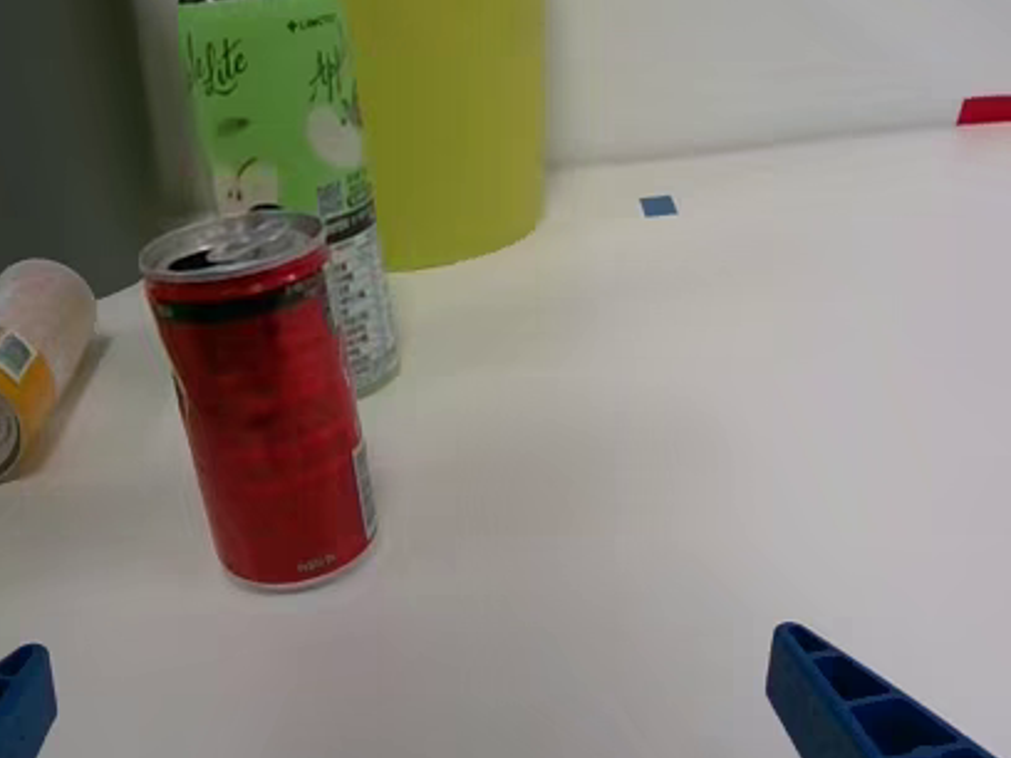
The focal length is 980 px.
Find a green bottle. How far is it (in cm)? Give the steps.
Location: (281, 122)
Edge pixels: (198, 145), (360, 112)
Size in pixels = sqrt((360 - 198)**2 + (145 - 112)**2) = 165 px
True size ~ 6.2 cm
Distance = focal length * true size / size in pixels = 980 * 6.2 / 165 = 36.8 cm
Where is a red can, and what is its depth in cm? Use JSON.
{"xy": [266, 405], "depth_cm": 26.6}
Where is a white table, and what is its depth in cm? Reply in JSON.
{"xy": [638, 578], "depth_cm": 28.5}
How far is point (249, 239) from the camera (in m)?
0.275
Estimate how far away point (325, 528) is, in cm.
28.8
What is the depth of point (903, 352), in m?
0.384
